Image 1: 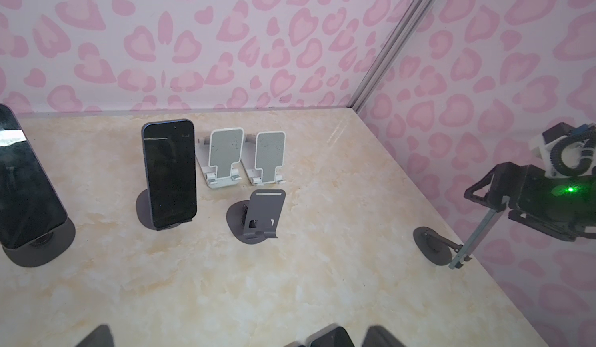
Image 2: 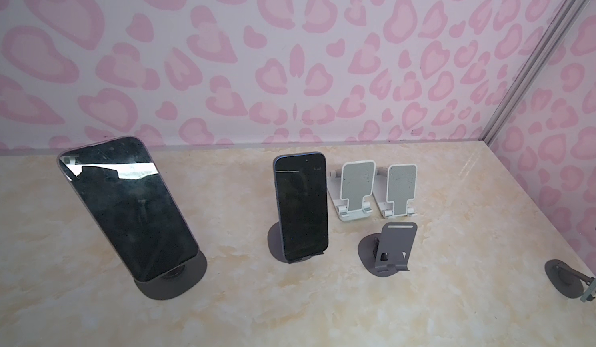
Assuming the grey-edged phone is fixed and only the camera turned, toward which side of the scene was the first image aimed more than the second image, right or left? right
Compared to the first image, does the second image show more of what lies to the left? yes
